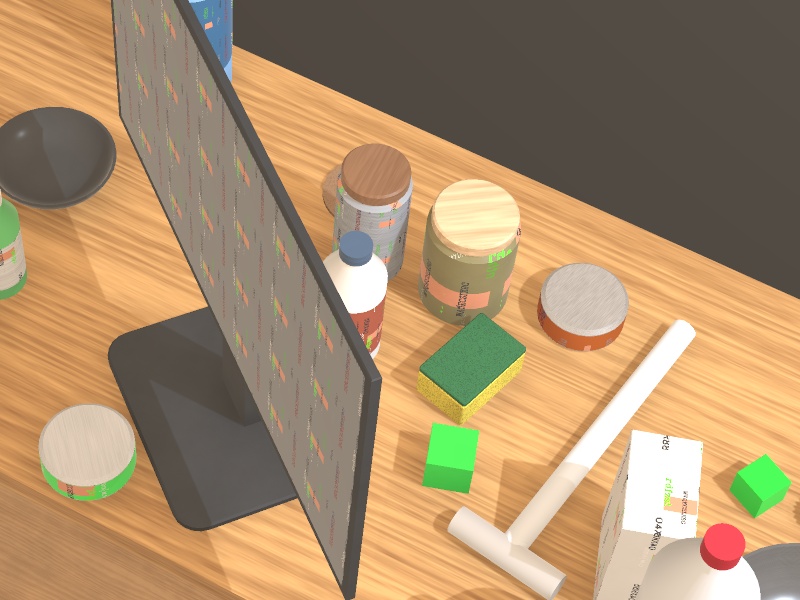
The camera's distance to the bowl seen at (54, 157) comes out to 1.91 m.
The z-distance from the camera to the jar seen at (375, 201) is 1.74 m.
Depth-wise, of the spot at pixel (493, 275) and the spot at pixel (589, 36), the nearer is the spot at pixel (493, 275).
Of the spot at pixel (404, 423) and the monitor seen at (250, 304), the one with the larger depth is the spot at pixel (404, 423).
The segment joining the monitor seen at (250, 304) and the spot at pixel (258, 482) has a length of 0.25 m.
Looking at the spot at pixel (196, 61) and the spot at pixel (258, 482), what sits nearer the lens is the spot at pixel (196, 61).
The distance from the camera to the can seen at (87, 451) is 1.69 m.
